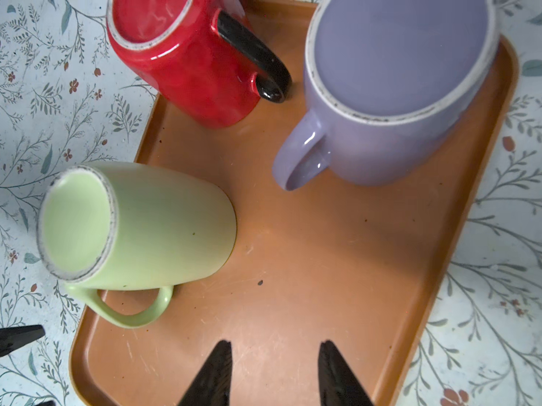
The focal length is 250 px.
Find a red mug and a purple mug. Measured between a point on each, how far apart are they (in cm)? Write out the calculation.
Red mug: pixel (189, 44), depth ~ 14.3 cm
Purple mug: pixel (399, 58), depth ~ 10.3 cm
Difference in the image plane ~ 10.6 cm
Depth difference = 14.3 - 10.3 = 4.0 cm
Total distance = sqrt(difference in the image plane**2 + depth difference**2) = sqrt(10.6**2 + 4.0**2) = 11.3 cm
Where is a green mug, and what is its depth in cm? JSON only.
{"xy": [138, 226], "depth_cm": 12.7}
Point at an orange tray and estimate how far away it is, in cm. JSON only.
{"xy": [335, 267], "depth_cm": 18.3}
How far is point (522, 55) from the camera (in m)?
0.162
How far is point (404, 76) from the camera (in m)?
0.101
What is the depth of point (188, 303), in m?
0.218
